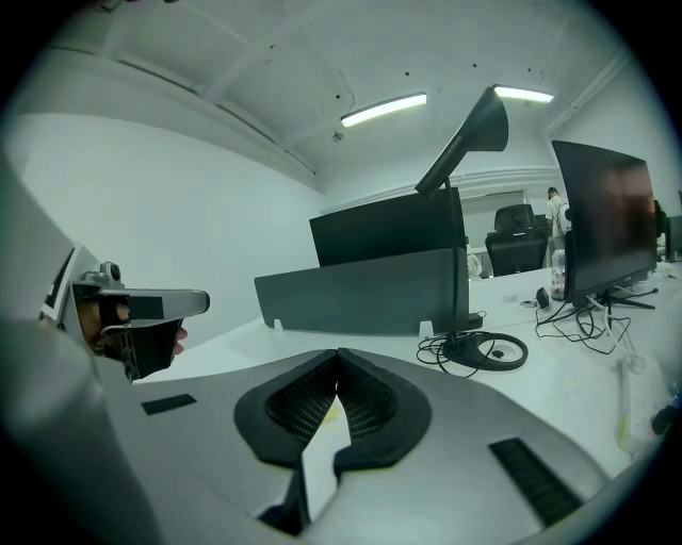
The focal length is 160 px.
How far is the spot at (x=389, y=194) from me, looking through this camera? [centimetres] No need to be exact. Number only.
282
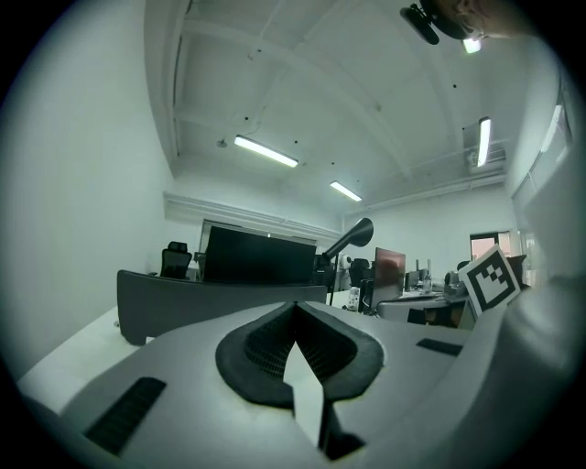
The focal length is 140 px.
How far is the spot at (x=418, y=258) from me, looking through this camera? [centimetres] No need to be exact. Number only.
282
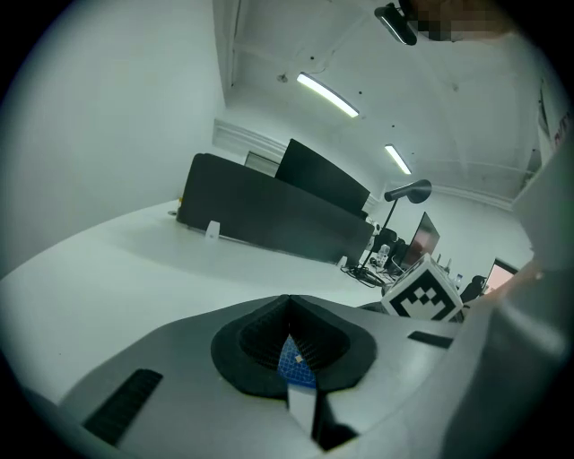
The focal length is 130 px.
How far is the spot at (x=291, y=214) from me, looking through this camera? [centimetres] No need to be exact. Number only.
48
